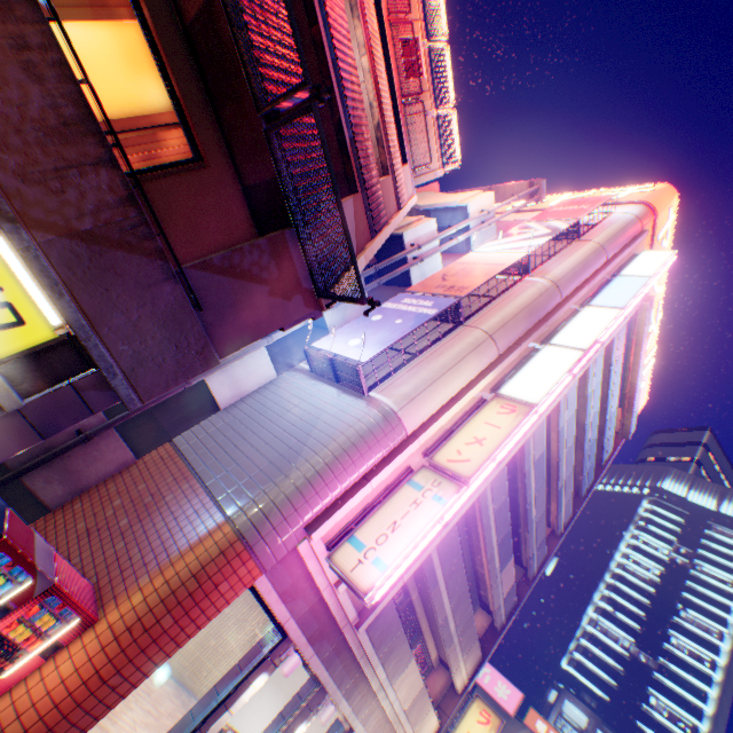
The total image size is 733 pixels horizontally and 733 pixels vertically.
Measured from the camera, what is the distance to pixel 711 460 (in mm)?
74000

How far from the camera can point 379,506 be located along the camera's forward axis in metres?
8.95

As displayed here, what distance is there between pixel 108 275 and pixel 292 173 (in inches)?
101

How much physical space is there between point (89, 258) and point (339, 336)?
321 inches

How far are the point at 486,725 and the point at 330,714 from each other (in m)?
9.55

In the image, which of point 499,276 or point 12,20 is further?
point 499,276

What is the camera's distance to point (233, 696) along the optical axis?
796 cm

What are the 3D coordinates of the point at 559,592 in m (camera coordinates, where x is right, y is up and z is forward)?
(27.53, -32.27, 52.28)

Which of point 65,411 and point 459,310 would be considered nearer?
point 65,411

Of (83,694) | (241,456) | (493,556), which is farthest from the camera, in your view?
(493,556)

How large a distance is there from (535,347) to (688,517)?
65962 mm

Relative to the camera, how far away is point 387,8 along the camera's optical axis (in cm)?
1247

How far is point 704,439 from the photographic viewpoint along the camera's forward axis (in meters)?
75.1

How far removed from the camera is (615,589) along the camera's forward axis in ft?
167

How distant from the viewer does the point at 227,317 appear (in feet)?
16.8

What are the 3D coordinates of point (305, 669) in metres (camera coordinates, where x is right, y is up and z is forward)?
(-3.03, -14.99, 18.14)

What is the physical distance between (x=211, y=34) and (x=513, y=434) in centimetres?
1016

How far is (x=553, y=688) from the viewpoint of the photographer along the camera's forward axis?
43812mm

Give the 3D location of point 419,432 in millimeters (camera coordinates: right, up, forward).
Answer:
(1403, -1735, 9656)

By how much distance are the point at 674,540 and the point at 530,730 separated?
4898 cm

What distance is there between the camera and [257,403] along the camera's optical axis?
1121 cm

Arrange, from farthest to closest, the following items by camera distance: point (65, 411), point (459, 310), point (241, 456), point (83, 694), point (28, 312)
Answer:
point (459, 310) > point (241, 456) > point (83, 694) > point (65, 411) > point (28, 312)

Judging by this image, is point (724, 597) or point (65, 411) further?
point (724, 597)
